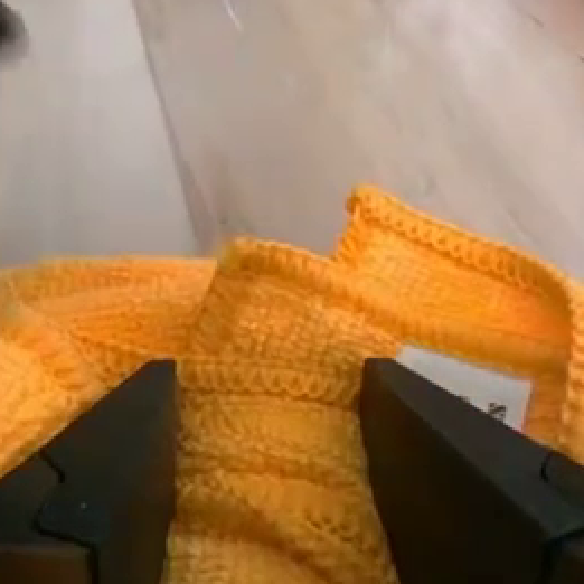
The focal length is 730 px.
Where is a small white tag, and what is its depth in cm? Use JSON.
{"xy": [497, 392], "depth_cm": 10.1}
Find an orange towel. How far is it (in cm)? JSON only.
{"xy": [269, 318], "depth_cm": 11.2}
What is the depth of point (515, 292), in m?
0.11
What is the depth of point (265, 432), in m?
0.10
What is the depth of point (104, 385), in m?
0.11
